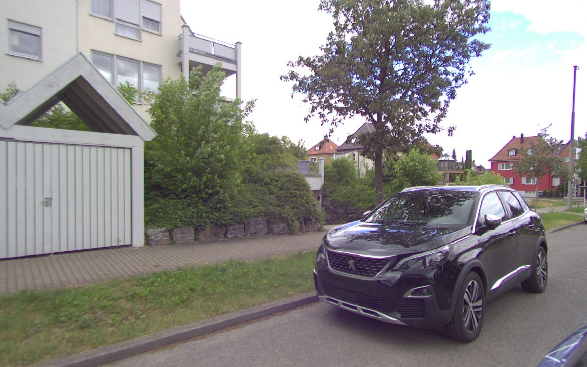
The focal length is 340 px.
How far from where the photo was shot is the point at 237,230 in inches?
360

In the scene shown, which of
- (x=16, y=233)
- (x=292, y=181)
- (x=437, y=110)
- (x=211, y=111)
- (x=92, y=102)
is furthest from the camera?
(x=292, y=181)

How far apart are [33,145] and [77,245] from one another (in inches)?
78.5

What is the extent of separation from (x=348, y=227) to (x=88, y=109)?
7.52 meters

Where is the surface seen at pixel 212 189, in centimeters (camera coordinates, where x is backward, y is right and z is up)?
(-872, -209, -16)

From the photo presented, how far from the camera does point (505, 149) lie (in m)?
73.4

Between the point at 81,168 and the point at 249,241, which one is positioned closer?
the point at 81,168

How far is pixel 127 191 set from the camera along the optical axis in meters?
7.26

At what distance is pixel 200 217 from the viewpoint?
28.0 feet

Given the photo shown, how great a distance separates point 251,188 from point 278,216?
54.8 inches

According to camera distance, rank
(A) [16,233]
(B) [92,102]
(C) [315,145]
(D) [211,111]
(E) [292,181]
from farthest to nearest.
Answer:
(C) [315,145]
(E) [292,181]
(D) [211,111]
(B) [92,102]
(A) [16,233]

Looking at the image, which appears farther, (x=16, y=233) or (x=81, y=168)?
(x=81, y=168)

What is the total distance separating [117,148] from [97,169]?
1586 millimetres

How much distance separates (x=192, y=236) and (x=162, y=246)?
2.80ft

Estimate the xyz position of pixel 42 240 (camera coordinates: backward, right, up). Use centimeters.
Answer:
(-626, -473, -104)

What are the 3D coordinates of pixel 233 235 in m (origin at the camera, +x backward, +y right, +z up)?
(-9.05, -1.61, -1.34)

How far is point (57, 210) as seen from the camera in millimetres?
6446

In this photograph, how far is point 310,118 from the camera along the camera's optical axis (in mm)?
7967

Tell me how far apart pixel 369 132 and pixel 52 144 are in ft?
20.9

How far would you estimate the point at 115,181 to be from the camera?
711 cm

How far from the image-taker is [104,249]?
692cm

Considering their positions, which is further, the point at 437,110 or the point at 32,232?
the point at 437,110

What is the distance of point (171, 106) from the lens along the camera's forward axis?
902 centimetres
